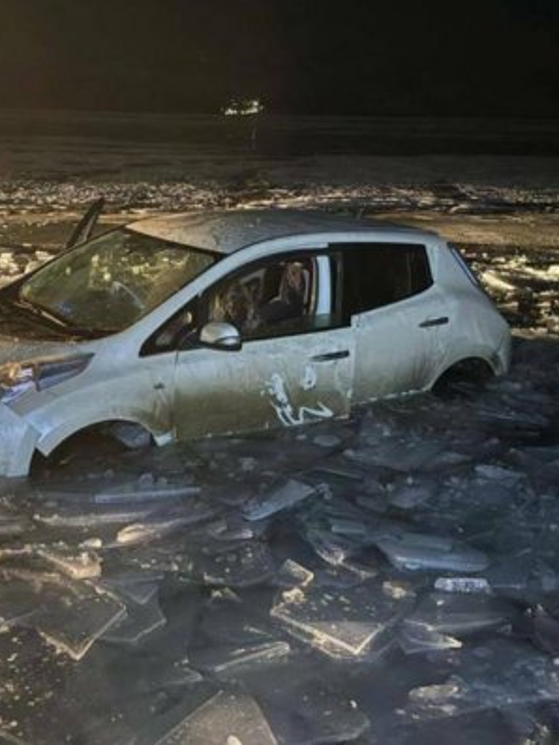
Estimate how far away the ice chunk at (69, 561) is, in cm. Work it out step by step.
Opposite edges: (36, 553), (102, 564)
Physical span ~ 32.9 cm
Apparent span = sqrt((102 - 36)**2 + (564 - 553)**2) = 67 px
Focal length ~ 1070 px
Distance = focal length * physical span / apparent span = 1070 * 32.9 / 67 = 525.4 cm
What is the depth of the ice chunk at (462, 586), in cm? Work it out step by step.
Opposite edges: (433, 585), (490, 585)
Physical span ~ 28.1 cm
Apparent span = 490 - 433 = 57 px
Distance = focal length * physical span / apparent span = 1070 * 28.1 / 57 = 527.5 cm
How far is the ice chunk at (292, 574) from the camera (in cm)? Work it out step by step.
Opposite edges: (280, 565), (311, 583)
Physical span ~ 18.2 cm
Apparent span = sqrt((311 - 280)**2 + (583 - 565)**2) = 36 px
Distance = focal length * physical span / apparent span = 1070 * 18.2 / 36 = 540.9 cm
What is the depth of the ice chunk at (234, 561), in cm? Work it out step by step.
Opposite edges: (202, 580), (274, 554)
Physical span ~ 38.4 cm
Apparent span = sqrt((274 - 202)**2 + (580 - 554)**2) = 77 px
Distance = focal length * physical span / apparent span = 1070 * 38.4 / 77 = 533.6 cm
